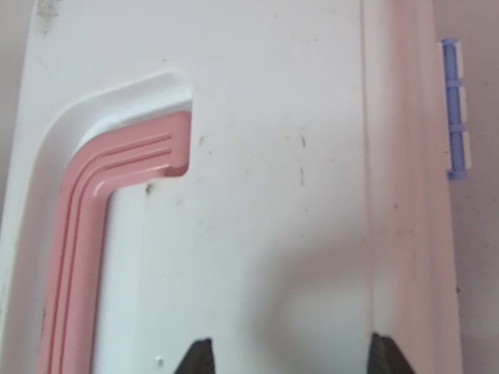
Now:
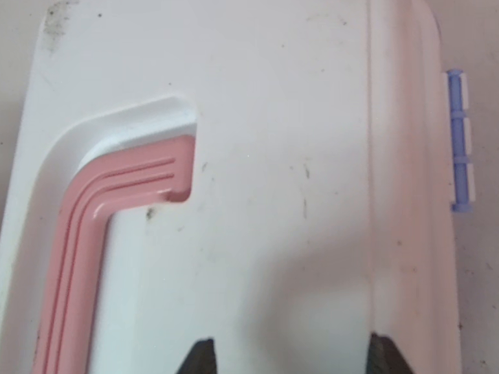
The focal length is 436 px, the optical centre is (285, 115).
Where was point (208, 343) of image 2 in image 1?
on the gripper
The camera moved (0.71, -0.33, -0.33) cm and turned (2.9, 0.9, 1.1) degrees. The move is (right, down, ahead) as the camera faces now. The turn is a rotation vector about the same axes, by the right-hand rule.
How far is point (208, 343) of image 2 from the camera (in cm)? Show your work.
In image 1: it moves with the camera, so can't triangulate
Estimated depth ~ 9.0 cm
